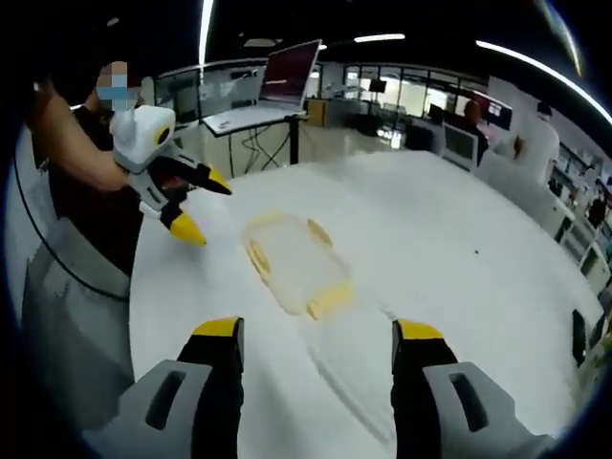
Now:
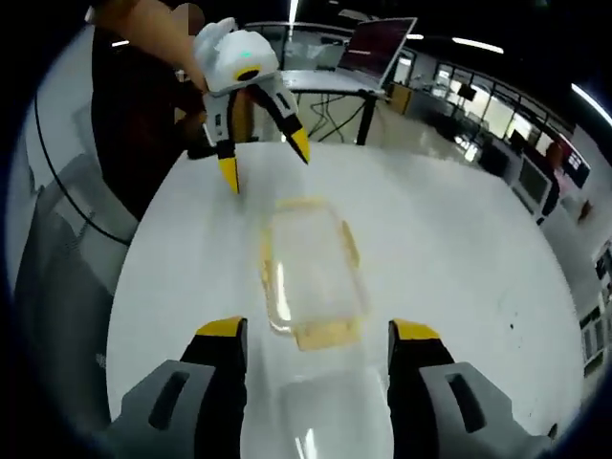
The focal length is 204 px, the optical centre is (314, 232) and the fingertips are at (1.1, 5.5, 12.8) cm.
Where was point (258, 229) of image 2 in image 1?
[241, 245]
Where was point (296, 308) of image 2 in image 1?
[298, 291]
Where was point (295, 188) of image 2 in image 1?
[257, 211]
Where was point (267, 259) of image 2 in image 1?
[262, 261]
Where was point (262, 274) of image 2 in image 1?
[261, 275]
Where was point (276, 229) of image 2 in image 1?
[258, 239]
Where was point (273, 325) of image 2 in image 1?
[286, 309]
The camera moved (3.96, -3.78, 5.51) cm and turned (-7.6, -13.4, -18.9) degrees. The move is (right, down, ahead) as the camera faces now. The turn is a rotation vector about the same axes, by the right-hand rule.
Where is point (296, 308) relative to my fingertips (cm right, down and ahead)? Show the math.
Same point in image 1: (298, 291)
Lens distortion: small
Without the rotation = (298, 291) rotated by (7.6, 13.4, 18.9) degrees = (331, 263)
Disparity in y = 263 - 308 = -45 px
Pixels from centre = 263 - 232 = 31 px
Depth = (focal length * move down - pixels from centre * move ahead) / disparity = (204 * (-3.78) - 31 * 5.51) / (-45) = (-771.12 - 170.81) / (-45) = -941.93 / (-45) = 20.9 cm
Right of the camera: about -1.9 cm
Down from the camera: about 8.2 cm
From the fingertips = (right, down, depth) - fingertips = (-1.9, 8.2, 20.9) - (1.1, 5.5, 12.8) = (-3.0, 2.7, 8.1) cm
Between the fingers? no
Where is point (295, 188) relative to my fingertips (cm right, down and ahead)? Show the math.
Same point in image 1: (257, 211)
Lens distortion: small
Without the rotation = (257, 211) rotated by (7.6, 13.4, 18.9) degrees = (319, 175)
Disparity in x = 319 - 295 = 24 px
Pixels from centre = 319 - 314 = 5 px
Depth = (focal length * move right - pixels from centre * move ahead) / disparity = (204 * 3.96 - 5 * 5.51) / 24 = (807.84 - 27.55) / 24 = 780.29 / 24 = 32.5 cm
Right of the camera = (x - centre x) * depth / focal length = (295 - 314) * 32.5 / 204 = -3.0 cm
Down from the camera = (y - centre y) * depth / focal length = (188 - 232) * 32.5 / 204 = -7.0 cm
From the fingertips = (right, down, depth) - fingertips = (-3.0, -7.0, 32.5) - (1.1, 5.5, 12.8) = (-4.1, -12.5, 19.7) cm
Between the fingers? no
